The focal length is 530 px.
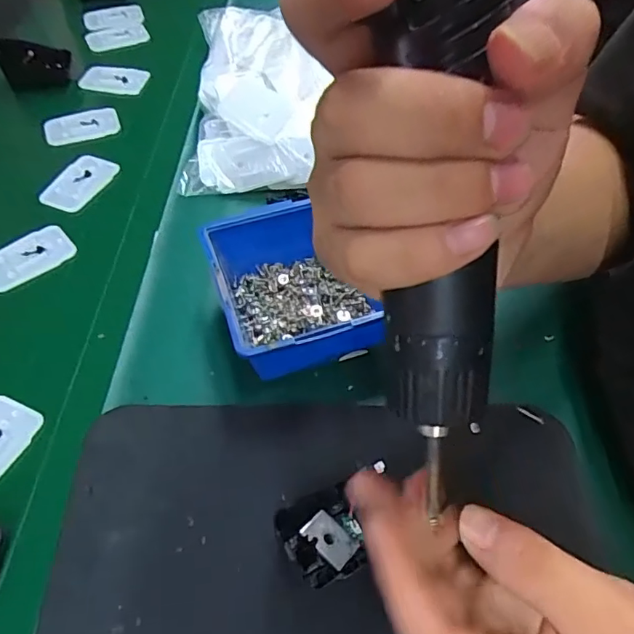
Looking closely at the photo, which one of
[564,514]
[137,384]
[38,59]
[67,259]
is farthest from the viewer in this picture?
[38,59]

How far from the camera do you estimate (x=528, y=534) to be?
190mm

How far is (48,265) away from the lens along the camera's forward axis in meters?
0.420

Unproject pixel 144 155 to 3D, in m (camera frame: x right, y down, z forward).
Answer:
(-0.167, -0.156, 0.513)

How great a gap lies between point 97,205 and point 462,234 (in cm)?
41.3

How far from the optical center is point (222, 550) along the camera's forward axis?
29.3cm

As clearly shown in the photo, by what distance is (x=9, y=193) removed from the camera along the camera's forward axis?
0.597m

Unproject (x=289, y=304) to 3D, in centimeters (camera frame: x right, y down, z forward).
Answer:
(-1.9, -0.9, 37.5)

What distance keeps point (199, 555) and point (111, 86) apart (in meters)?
0.487

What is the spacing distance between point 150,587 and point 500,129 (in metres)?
0.274

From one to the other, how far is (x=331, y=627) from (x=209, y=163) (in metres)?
0.356

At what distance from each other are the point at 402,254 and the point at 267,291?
250 mm

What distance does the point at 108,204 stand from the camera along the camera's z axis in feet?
1.565

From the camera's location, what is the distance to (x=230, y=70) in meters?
0.495

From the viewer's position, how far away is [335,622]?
27.7 cm

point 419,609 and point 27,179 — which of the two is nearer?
point 419,609

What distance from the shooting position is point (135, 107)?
0.550 m

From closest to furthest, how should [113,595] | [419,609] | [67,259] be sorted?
[419,609] → [113,595] → [67,259]

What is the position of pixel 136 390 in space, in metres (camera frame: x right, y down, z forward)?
(-0.120, 0.049, 0.352)

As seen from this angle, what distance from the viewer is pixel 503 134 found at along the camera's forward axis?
131 millimetres

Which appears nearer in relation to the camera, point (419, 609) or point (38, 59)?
point (419, 609)

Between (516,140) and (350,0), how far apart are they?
5.2 centimetres

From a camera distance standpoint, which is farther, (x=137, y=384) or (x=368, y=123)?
(x=137, y=384)
